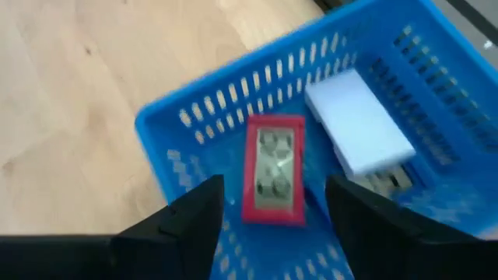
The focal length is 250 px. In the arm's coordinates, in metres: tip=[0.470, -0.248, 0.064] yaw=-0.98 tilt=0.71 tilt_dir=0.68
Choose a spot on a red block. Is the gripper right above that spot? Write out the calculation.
Red block: at (273, 168)
Going straight down, the gripper lands at: (273, 191)
Error right in the image: about 0.001 m
Error up in the image: about 0.012 m
Image right, in the arm's axes = (cos(yaw), sin(yaw)) = (cos(-0.98), sin(-0.98)) = (0.557, -0.830)
Image up, in the arm's axes = (-sin(yaw), cos(yaw)) = (0.830, 0.557)
Move = error right * image right + error up * image up = 0.001 * (0.557, -0.830) + 0.012 * (0.830, 0.557) = (0.011, 0.006) m
Goal = tip + move = (0.470, -0.248) + (0.011, 0.006) = (0.481, -0.242) m
Length of the move = sqrt(0.011^2 + 0.006^2) = 0.013 m
Lined up (within 0.02 m)? 0.013 < 0.02, so yes
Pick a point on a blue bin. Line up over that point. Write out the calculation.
Blue bin: at (194, 124)
Going straight down, the gripper lands at: (273, 191)
Error right in the image: about -0.041 m
Error up in the image: about 0.034 m
Image right, in the arm's axes = (cos(yaw), sin(yaw)) = (cos(-0.98), sin(-0.98)) = (0.557, -0.830)
Image up, in the arm's axes = (-sin(yaw), cos(yaw)) = (0.830, 0.557)
Move = error right * image right + error up * image up = -0.041 * (0.557, -0.830) + 0.034 * (0.830, 0.557) = (0.005, 0.053) m
Goal = tip + move = (0.470, -0.248) + (0.005, 0.053) = (0.475, -0.195) m
Length of the move = sqrt(0.005^2 + 0.053^2) = 0.053 m
Lined up before the move (within 0.02 m)? 0.053 >= 0.02, so no
